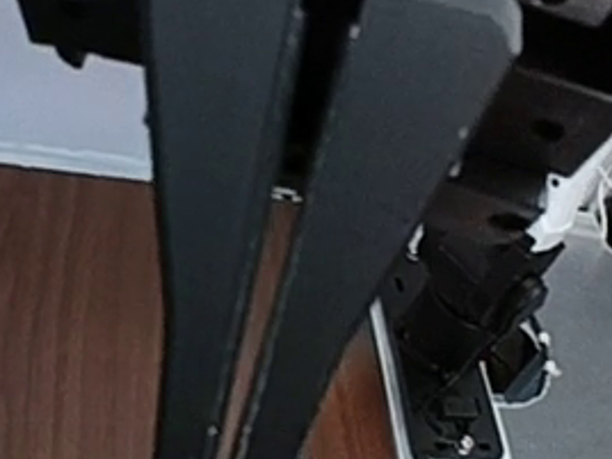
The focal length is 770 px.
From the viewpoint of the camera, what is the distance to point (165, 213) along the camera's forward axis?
8.7 cm

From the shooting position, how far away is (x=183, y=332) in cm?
8.7

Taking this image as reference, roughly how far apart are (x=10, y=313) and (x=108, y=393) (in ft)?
0.30

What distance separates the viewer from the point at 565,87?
0.12 m

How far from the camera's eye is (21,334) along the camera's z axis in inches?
18.93

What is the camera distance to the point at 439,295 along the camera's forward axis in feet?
1.68

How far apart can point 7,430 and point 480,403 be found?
1.075 feet

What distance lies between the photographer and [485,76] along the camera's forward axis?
0.09m

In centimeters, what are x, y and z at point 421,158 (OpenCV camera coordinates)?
(1.4, -0.8, 9.2)

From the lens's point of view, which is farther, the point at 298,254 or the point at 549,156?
the point at 549,156

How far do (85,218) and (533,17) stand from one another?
503mm

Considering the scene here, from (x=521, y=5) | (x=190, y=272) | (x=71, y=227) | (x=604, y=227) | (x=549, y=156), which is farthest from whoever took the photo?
(x=604, y=227)

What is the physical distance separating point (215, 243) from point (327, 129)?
1.9cm

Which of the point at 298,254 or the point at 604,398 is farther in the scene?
the point at 604,398

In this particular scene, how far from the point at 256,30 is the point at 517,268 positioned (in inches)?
15.61

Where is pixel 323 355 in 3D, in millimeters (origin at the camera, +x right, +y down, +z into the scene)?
(2, 15, 90)

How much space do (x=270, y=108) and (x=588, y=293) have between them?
66.2 cm

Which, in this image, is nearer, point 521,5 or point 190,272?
point 190,272

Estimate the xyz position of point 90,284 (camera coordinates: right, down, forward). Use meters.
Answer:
(-0.153, 0.039, 0.529)

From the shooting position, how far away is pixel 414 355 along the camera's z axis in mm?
548

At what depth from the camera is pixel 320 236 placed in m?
0.09

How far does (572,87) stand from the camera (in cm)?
11.6

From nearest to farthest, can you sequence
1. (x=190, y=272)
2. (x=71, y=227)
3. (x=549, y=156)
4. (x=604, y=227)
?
1. (x=190, y=272)
2. (x=549, y=156)
3. (x=71, y=227)
4. (x=604, y=227)
